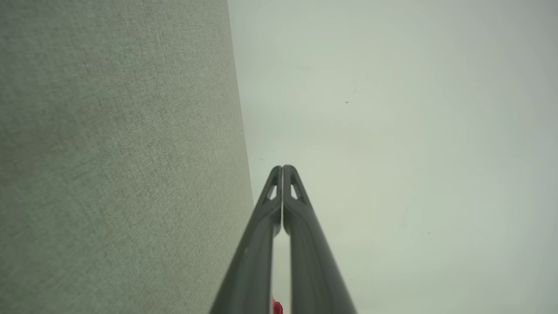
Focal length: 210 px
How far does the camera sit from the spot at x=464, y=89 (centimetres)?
I'd estimate 45.1 cm.
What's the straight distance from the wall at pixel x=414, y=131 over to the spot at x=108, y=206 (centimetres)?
roughly 57.4 cm
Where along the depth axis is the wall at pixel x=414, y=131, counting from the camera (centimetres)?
About 49.5 cm.
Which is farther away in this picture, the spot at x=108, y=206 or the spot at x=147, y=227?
The farther one is the spot at x=147, y=227.
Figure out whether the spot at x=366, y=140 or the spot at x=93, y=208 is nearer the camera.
The nearer one is the spot at x=93, y=208.
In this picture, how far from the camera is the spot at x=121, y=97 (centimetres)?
Estimated at 15.1 cm.
